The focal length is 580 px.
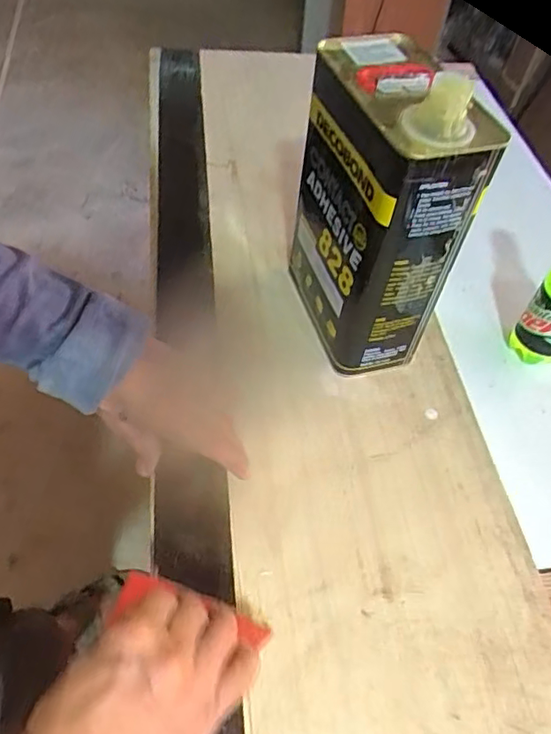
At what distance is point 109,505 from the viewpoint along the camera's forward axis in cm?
129.7

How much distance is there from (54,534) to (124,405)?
1023 mm

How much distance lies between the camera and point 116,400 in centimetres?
42.6

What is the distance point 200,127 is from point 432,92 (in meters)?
0.439

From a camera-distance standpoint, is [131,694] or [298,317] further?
[298,317]

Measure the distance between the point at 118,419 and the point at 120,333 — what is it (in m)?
0.066

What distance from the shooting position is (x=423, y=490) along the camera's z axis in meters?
0.493

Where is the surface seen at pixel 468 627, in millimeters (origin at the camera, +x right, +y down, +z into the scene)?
(143, 193, 428)

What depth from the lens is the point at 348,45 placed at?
0.432m

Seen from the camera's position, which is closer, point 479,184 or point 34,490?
point 479,184

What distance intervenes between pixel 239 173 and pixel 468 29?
1285 mm

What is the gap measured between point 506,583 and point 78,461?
41.52 inches

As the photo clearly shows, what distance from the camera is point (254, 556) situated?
44.7 centimetres

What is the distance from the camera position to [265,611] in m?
0.423

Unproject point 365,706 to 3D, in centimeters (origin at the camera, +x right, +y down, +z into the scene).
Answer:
(6.1, 23.1, 39.3)

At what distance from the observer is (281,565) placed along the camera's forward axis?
447 millimetres

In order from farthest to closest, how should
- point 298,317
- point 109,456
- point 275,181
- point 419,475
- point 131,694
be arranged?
1. point 109,456
2. point 275,181
3. point 298,317
4. point 419,475
5. point 131,694

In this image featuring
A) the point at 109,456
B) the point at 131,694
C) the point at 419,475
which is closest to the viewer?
the point at 131,694

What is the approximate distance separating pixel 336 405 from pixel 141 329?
0.647ft

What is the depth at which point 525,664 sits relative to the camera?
0.416 m

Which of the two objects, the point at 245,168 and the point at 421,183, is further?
the point at 245,168

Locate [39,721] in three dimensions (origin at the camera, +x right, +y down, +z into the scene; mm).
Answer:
(-123, 185, 302)

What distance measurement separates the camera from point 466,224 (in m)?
0.425
